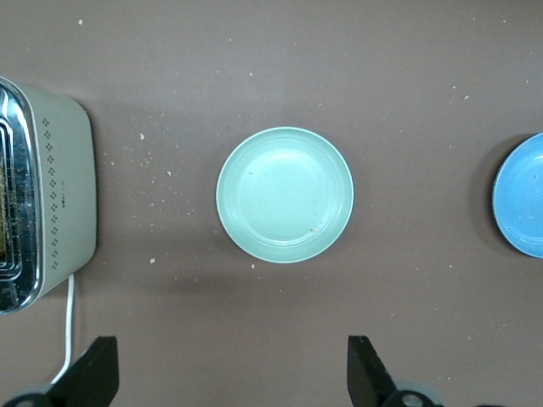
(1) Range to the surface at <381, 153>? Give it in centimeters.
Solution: I'd say 59.1 cm.
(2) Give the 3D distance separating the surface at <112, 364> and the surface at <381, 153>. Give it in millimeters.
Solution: 518 mm or so.
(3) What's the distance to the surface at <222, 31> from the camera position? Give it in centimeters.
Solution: About 54.7 cm from the camera.
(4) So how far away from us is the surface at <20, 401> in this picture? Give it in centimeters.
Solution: Approximately 10.2 cm.
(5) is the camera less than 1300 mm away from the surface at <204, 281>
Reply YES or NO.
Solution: YES
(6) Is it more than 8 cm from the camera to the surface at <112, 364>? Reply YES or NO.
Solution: YES
